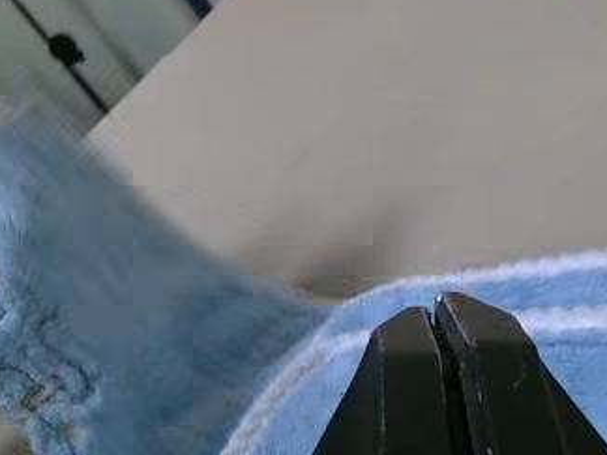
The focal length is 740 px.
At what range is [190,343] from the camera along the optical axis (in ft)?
0.886

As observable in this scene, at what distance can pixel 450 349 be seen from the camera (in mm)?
80

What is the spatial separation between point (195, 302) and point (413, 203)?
0.342 feet

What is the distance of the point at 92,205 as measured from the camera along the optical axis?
0.258 meters

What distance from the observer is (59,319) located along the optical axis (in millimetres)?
241

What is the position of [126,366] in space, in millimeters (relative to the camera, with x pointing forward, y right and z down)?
(252, -59, 47)

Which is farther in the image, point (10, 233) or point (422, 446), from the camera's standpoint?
point (10, 233)

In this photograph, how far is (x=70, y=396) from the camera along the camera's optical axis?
239 millimetres

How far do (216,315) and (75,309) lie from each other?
53 millimetres

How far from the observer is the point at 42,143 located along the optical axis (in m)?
0.252

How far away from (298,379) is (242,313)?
5.3cm

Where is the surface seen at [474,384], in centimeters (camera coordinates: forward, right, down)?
(7.1, 1.7, 1.5)

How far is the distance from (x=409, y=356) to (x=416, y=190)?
255 millimetres

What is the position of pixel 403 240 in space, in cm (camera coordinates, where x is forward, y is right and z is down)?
(30.4, 4.2, 0.6)

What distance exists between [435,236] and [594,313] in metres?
0.121

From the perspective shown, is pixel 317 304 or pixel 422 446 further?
pixel 317 304

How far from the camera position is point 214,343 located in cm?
27.3

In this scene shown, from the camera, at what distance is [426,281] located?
22.8 cm

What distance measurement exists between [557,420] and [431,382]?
1.2 cm

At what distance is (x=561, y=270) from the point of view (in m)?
0.191
